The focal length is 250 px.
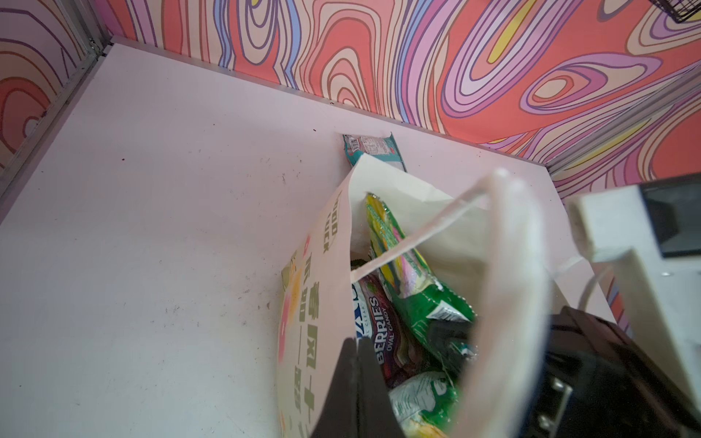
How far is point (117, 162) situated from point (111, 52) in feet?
0.704

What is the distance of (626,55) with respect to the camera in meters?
0.532

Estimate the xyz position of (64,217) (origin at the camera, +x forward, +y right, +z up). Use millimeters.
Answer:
(302, -354, -3)

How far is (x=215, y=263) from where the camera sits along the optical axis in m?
0.340

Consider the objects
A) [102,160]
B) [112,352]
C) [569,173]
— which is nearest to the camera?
[112,352]

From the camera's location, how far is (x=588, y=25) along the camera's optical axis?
484 millimetres

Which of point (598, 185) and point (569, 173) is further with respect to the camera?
point (569, 173)

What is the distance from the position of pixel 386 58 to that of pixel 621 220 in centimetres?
51.1

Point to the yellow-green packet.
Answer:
(398,261)

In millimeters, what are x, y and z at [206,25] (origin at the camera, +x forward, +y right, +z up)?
(450, -266, 327)

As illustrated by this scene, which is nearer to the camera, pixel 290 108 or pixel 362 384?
pixel 362 384

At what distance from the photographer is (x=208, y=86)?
46.0cm

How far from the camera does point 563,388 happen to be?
12.3 cm

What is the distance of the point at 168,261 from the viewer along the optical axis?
1.054ft

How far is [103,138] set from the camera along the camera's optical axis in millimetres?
357

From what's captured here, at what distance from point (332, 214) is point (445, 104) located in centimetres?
59.0

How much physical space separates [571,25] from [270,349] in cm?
76.4

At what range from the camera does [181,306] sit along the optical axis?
30.6 cm
